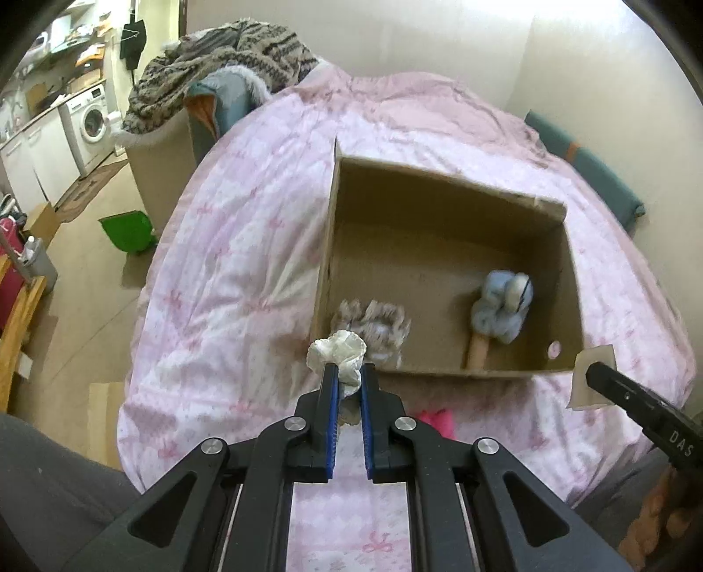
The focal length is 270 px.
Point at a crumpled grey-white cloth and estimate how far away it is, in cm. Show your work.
Location: (378, 324)
Edge pixels: (331, 322), (404, 340)
Size in pixels = √((404 − 331)² + (340 − 322)²) = 75 px
True size ≈ 7.8 cm
Distance = focal length × true size / size in pixels = 270 × 7.8 / 75 = 28.1 cm
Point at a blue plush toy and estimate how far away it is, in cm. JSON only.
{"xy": [503, 308], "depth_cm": 27.5}
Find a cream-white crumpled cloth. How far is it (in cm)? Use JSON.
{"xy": [338, 350], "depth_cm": 12.5}
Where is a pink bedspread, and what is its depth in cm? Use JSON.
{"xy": [246, 247], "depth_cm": 33.2}
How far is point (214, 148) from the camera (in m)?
0.389
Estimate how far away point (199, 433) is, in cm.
20.1
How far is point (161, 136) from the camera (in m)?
0.493
